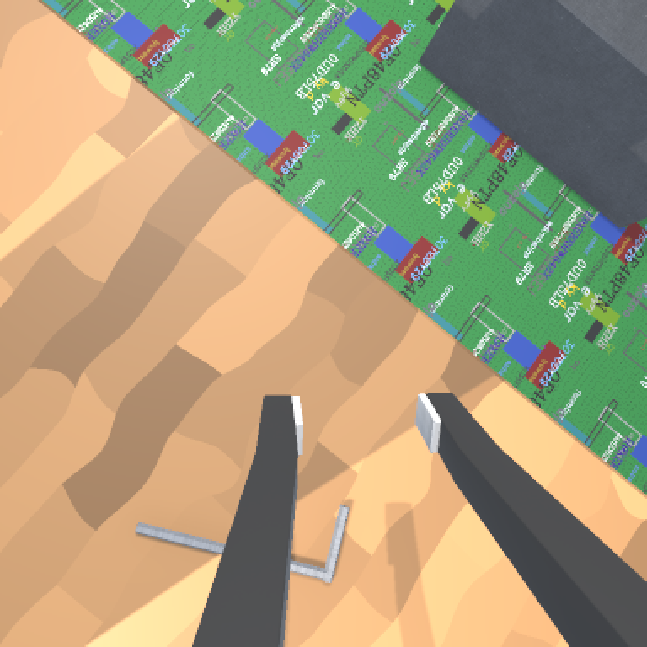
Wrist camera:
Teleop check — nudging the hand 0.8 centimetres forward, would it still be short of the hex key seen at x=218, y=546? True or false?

true

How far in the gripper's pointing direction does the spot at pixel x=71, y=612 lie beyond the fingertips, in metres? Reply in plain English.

Only counting the approach direction, the spot at pixel x=71, y=612 is forward of the fingertip plane by 0.009 metres.

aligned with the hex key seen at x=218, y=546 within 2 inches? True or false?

false

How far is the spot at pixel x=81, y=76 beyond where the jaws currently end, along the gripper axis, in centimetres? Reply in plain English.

The remaining forward travel before the fingers are even with the spot at pixel x=81, y=76 is 10.6 centimetres.

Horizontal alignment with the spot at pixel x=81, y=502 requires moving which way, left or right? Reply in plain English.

Relative to the end effector, the spot at pixel x=81, y=502 falls on the left.

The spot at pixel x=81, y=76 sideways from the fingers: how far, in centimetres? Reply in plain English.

Measured left/right from the fingertips, the spot at pixel x=81, y=76 sits 10.3 centimetres left.

